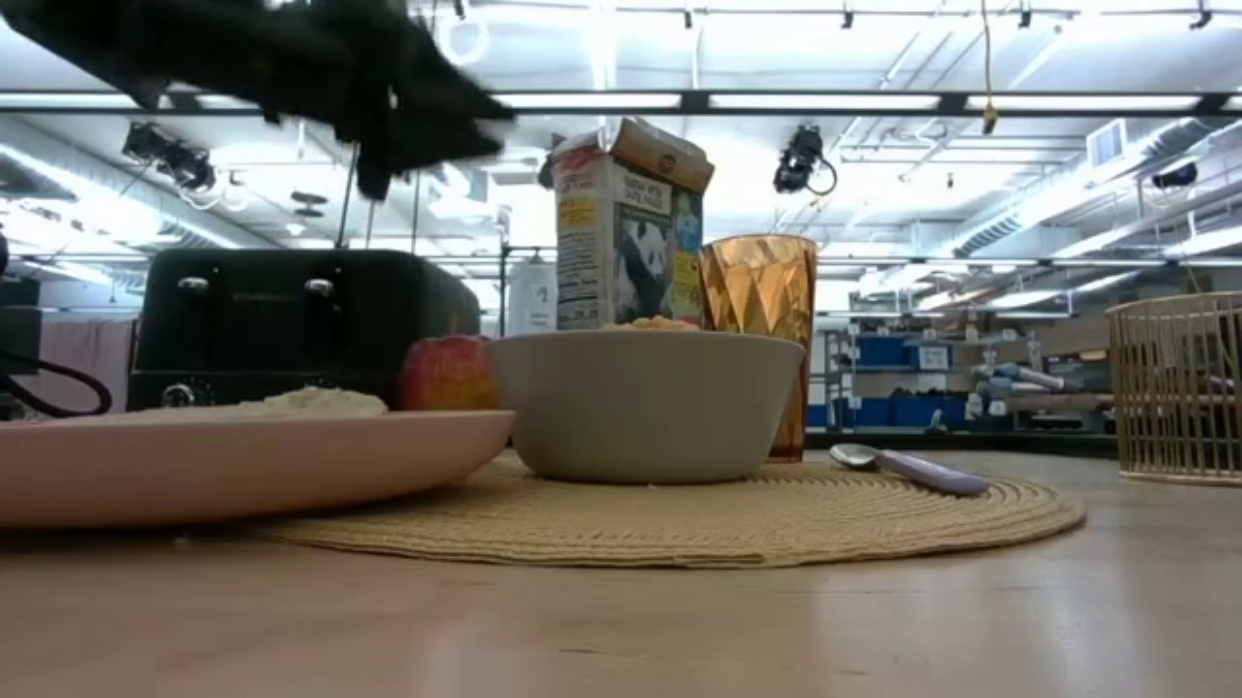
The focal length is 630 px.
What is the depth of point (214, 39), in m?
0.347
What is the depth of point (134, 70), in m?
0.345
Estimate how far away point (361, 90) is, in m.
0.389
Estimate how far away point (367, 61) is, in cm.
32.8
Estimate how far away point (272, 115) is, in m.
0.384
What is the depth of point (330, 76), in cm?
36.4
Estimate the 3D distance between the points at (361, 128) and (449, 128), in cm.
5.5
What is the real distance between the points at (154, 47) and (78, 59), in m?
0.058
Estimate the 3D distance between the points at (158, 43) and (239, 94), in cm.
4.2
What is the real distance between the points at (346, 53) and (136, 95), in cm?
13.1
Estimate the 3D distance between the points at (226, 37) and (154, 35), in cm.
3.6
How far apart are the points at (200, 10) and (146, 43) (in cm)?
3.4
